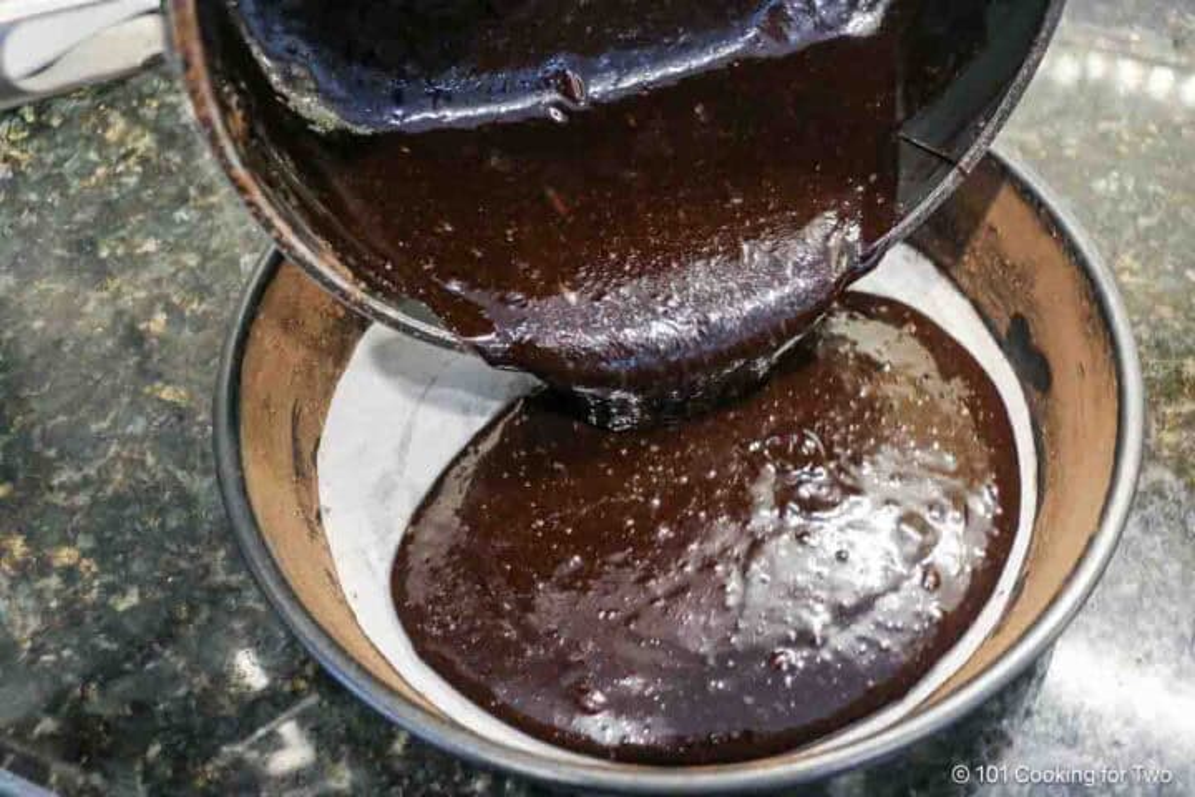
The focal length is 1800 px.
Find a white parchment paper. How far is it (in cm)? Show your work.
Position in the image: (462, 396)
Edges: (322, 490), (1029, 440)
Size in the image = √((1029 - 322)² + (490 - 440)²) = 709 px
Actual size ≈ 22.0 cm
Depth = focal length · actual size / size in the image = 1800 · 22.0 / 709 = 55.9 cm
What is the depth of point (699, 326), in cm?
48.3
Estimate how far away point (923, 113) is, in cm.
49.2
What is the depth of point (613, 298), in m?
0.482
